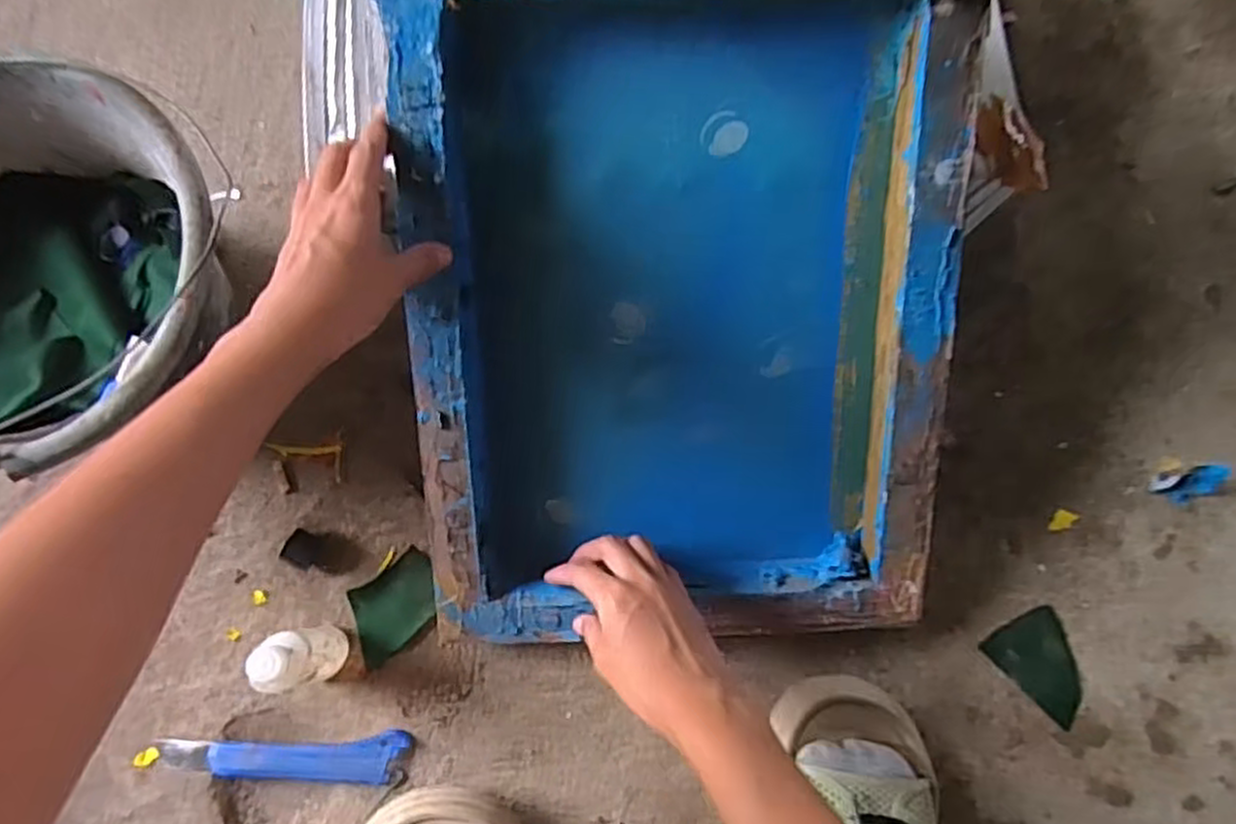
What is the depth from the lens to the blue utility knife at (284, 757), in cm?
50.9
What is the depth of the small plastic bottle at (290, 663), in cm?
48.6
